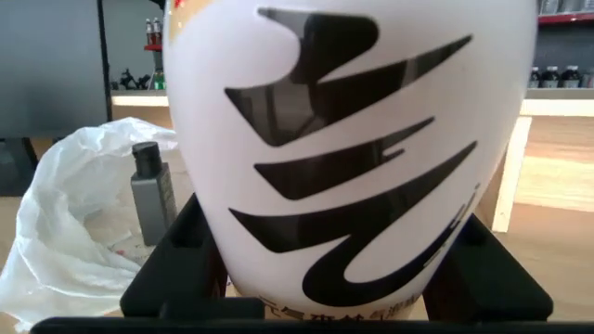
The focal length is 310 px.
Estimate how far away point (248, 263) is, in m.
0.07
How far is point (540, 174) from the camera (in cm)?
43.3
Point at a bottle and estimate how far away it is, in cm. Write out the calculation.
Pixel: (151, 177)
Endpoints: (134, 196), (172, 189)
Apparent span = √((172 − 134)² + (196 − 189)²) = 39 px
Real span ≈ 5.0 cm
Distance = focal length × real span ÷ apparent span = 310 × 5.0 ÷ 39 = 39.7 cm
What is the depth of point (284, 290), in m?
0.07
